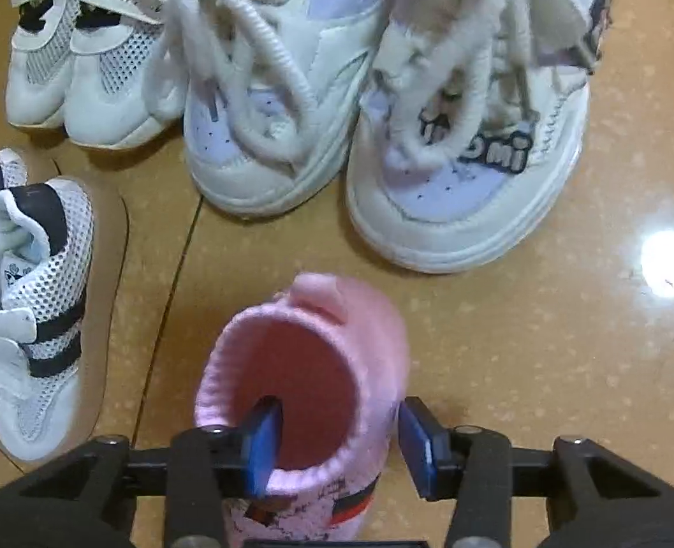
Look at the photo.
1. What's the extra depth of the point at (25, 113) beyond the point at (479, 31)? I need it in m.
0.107 meters
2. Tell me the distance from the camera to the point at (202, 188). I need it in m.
0.175 meters
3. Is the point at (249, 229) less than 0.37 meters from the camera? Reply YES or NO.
YES
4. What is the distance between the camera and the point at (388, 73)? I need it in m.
0.134 meters
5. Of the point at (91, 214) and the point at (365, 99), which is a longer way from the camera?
the point at (91, 214)
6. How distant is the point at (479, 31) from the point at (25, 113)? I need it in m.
0.226 meters
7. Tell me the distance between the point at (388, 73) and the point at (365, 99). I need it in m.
0.013 meters
